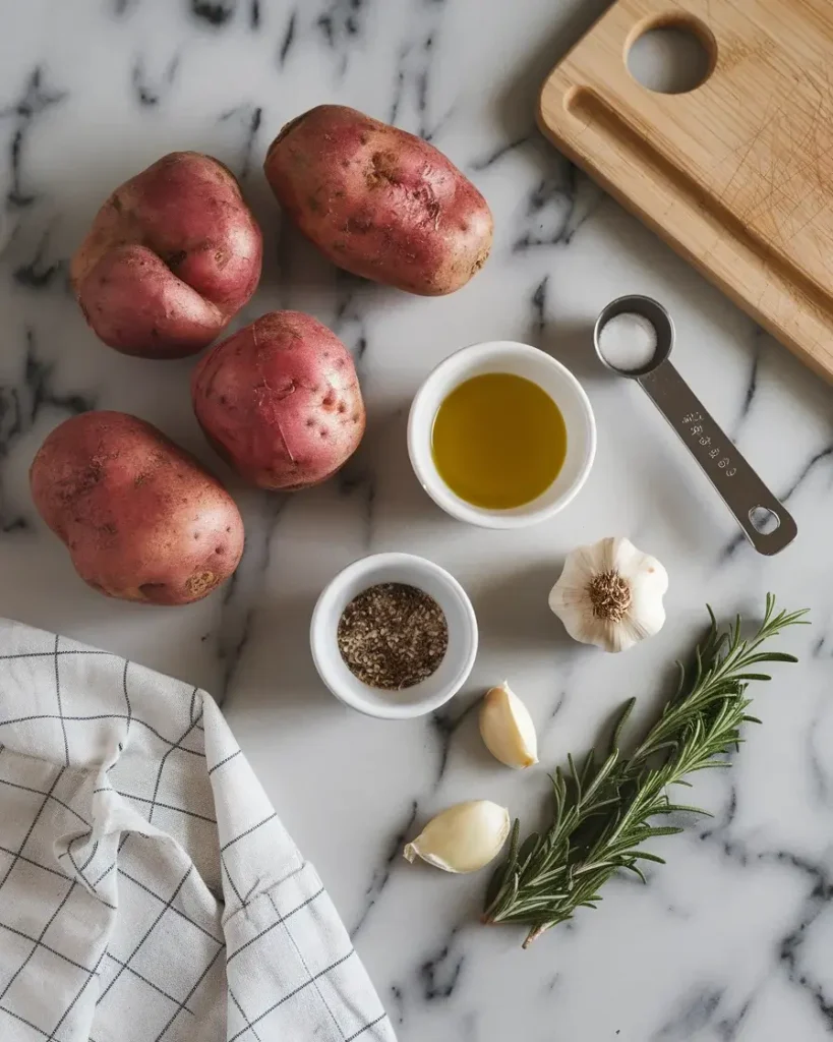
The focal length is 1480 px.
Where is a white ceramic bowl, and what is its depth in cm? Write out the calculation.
Pixel: (548, 384)
Opposite edges: (419, 390), (589, 469)
Apparent size = √((589 − 419)² + (469 − 390)²) = 187 px
Physical size ≈ 7.3 cm
Distance from the camera = focal length × physical size / apparent size = 1480 × 7.3 / 187 = 57.8 cm
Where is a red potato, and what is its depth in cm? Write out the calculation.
Pixel: (380, 201)
Opposite edges: (278, 136), (482, 266)
Apparent size = √((482 − 278)² + (266 − 136)²) = 242 px
Physical size ≈ 9.1 cm
Distance from the camera = focal length × physical size / apparent size = 1480 × 9.1 / 242 = 55.7 cm
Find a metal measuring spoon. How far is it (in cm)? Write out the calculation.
Pixel: (701, 431)
Opposite edges: (613, 300), (782, 548)
Apparent size = √((782 − 613)² + (548 − 300)²) = 300 px
Physical size ≈ 12.0 cm
Distance from the camera = focal length × physical size / apparent size = 1480 × 12.0 / 300 = 59.2 cm
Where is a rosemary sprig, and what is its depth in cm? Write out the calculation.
Pixel: (633, 785)
Opposite edges: (512, 919), (789, 613)
Apparent size = √((789 − 512)² + (919 − 613)²) = 413 px
Physical size ≈ 16.4 cm
Distance from the camera = focal length × physical size / apparent size = 1480 × 16.4 / 413 = 58.8 cm
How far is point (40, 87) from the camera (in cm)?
59.8
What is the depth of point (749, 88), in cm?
59.8
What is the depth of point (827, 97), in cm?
60.0
